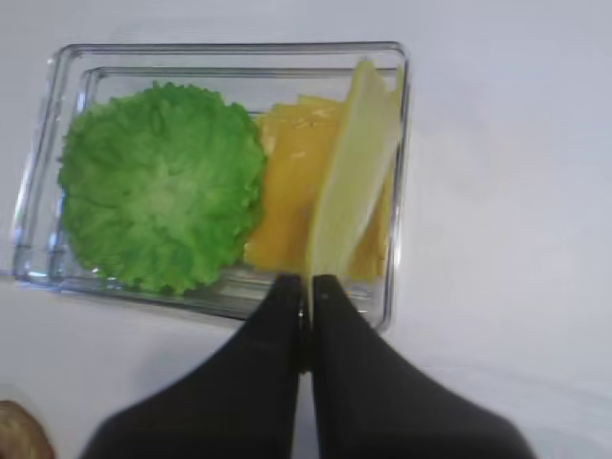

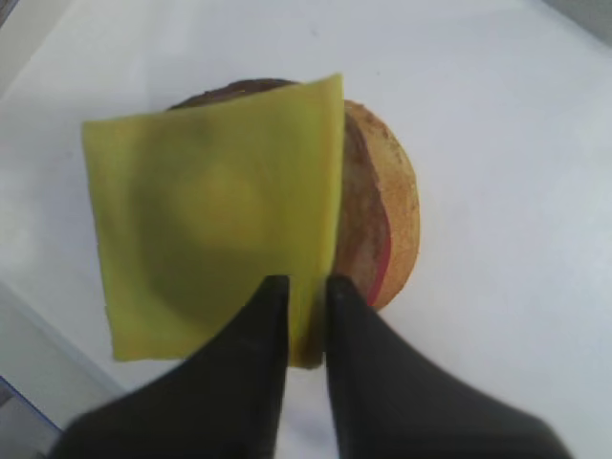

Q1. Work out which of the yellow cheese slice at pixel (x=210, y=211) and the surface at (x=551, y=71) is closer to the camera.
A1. the yellow cheese slice at pixel (x=210, y=211)

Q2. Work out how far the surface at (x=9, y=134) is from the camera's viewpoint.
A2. 20.3 centimeters

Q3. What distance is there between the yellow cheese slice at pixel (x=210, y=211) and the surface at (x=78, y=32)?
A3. 11.3 centimeters

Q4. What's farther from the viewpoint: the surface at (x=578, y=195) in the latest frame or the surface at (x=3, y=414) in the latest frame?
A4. the surface at (x=3, y=414) in the latest frame

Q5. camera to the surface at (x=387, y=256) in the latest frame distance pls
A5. 16.2 centimeters

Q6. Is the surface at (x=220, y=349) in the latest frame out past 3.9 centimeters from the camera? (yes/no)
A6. yes

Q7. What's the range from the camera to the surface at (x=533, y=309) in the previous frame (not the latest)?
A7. 24.2 centimeters

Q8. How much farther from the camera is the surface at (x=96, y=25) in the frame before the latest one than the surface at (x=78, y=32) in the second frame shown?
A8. 14.6 centimeters

